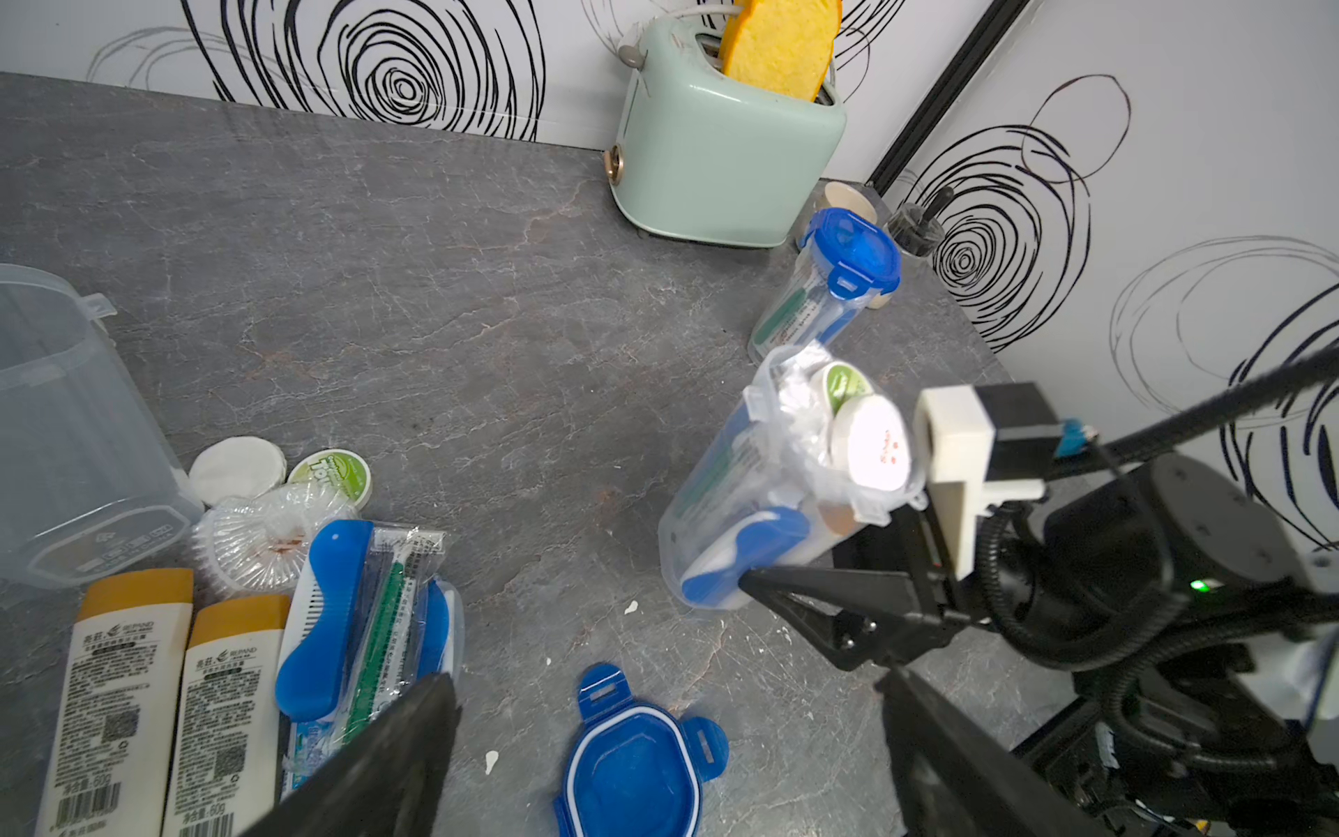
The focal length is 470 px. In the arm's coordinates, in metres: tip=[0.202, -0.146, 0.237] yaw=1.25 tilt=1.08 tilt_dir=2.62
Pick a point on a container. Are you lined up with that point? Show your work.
Container: at (123, 489)
Going straight down, the gripper lands at: (530, 726)
Error right in the picture ~ -0.212 m
Error up in the picture ~ 0.090 m
Picture right, in the arm's axes = (cos(yaw), sin(yaw)) = (cos(1.25), sin(1.25)) = (0.315, 0.949)
Picture up, in the arm's axes = (-sin(yaw), cos(yaw)) = (-0.949, 0.315)
Move = error right * picture right + error up * picture up = -0.212 * (0.315, 0.949) + 0.090 * (-0.949, 0.315) = (-0.152, -0.173) m
Target = tip + move = (0.202, -0.146) + (-0.152, -0.173) = (0.050, -0.319) m
Distance to move = sqrt((-0.152)**2 + (-0.173)**2) = 0.230 m
Lined up (within 0.02 m)? 0.230 >= 0.02, so no
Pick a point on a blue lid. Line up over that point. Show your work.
Blue lid: at (858, 254)
Going straight down, the gripper lands at: (530, 726)
Error right in the picture ~ 0.206 m
Error up in the picture ~ 0.314 m
Picture right, in the arm's axes = (cos(yaw), sin(yaw)) = (cos(1.25), sin(1.25)) = (0.315, 0.949)
Picture up, in the arm's axes = (-sin(yaw), cos(yaw)) = (-0.949, 0.315)
Move = error right * picture right + error up * picture up = 0.206 * (0.315, 0.949) + 0.314 * (-0.949, 0.315) = (-0.233, 0.294) m
Target = tip + move = (0.202, -0.146) + (-0.233, 0.294) = (-0.031, 0.148) m
Distance to move = sqrt((-0.233)**2 + 0.294**2) = 0.375 m
Lined up already (within 0.02 m)? 0.375 >= 0.02, so no
